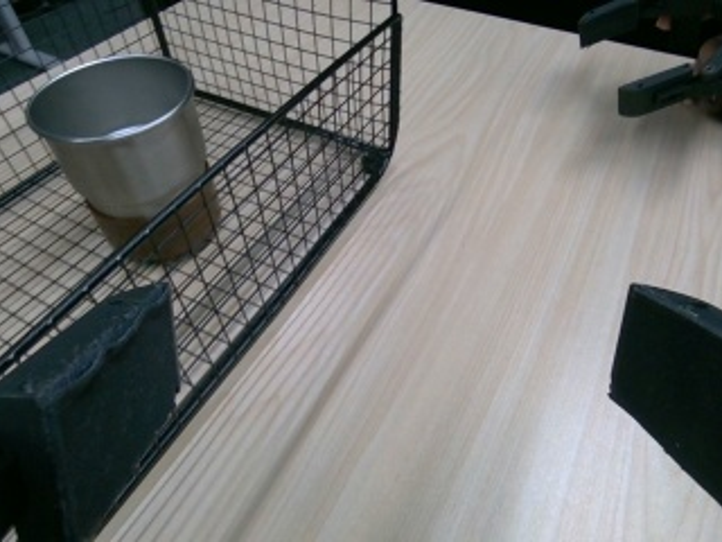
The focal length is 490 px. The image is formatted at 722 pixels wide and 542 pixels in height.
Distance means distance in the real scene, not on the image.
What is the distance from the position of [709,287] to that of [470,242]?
13.2 centimetres

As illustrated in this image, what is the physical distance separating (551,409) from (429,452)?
0.201ft

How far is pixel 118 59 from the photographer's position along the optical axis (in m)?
0.254

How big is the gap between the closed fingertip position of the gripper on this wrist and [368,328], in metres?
0.144

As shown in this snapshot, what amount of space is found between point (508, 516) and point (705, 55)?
13.57 inches

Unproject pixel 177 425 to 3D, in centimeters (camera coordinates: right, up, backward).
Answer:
(-8.1, -6.8, -21.4)

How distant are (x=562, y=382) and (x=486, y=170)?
162mm

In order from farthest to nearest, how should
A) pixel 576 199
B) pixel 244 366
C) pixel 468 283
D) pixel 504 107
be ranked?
pixel 504 107, pixel 576 199, pixel 468 283, pixel 244 366

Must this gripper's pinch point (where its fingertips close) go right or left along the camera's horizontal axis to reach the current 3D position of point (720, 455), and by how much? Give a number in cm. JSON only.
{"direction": "right", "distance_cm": 4.3}

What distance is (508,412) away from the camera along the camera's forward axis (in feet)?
0.740

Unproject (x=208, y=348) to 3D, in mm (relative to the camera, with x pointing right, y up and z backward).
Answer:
(-77, -39, -245)

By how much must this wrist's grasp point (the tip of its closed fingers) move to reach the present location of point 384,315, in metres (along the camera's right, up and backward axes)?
(0.004, -0.017, -0.148)

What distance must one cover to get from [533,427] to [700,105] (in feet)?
1.079

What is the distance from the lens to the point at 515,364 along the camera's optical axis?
0.242 metres

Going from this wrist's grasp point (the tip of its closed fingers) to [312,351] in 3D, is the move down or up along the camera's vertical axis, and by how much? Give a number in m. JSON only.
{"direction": "down", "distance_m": 0.034}

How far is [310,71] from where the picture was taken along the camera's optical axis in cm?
42.3

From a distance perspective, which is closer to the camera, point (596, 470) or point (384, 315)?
point (596, 470)

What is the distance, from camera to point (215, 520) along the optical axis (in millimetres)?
194

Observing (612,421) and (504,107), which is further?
(504,107)

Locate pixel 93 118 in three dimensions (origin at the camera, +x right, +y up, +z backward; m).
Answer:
(-0.147, 0.084, -0.264)

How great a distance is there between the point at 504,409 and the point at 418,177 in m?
0.170

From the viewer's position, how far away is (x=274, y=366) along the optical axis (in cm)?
24.0

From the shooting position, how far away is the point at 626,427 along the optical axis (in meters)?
0.221

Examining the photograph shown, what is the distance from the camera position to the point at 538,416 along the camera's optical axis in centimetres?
22.4

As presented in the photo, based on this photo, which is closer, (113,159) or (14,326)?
(113,159)

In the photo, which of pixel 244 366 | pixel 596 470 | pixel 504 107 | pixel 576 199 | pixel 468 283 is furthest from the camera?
pixel 504 107

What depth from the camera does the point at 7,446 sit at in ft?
0.178
